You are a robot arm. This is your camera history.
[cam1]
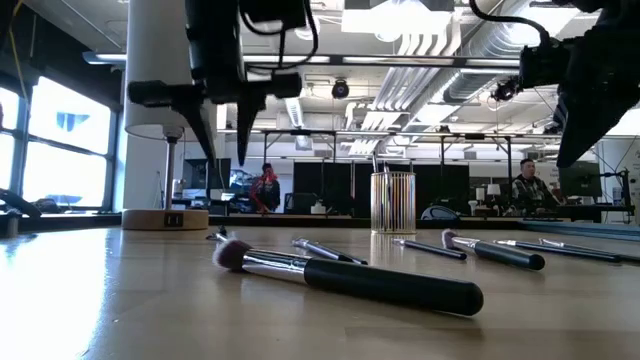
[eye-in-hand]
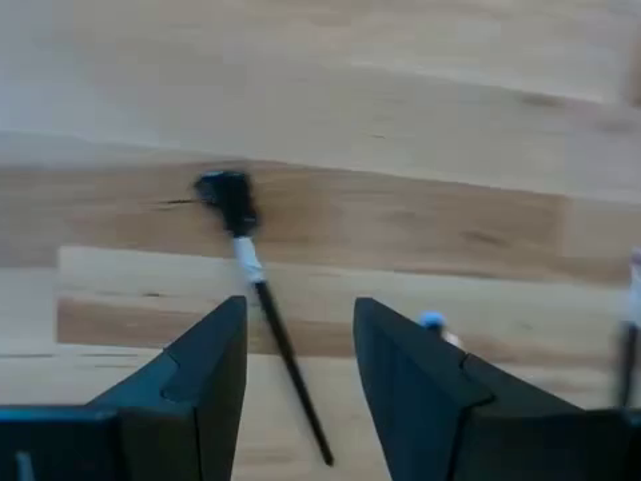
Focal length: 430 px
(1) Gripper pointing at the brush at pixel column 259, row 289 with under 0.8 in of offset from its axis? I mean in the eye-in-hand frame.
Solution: no
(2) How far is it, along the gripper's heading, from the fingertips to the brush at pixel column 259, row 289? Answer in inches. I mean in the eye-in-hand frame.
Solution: about 3 in
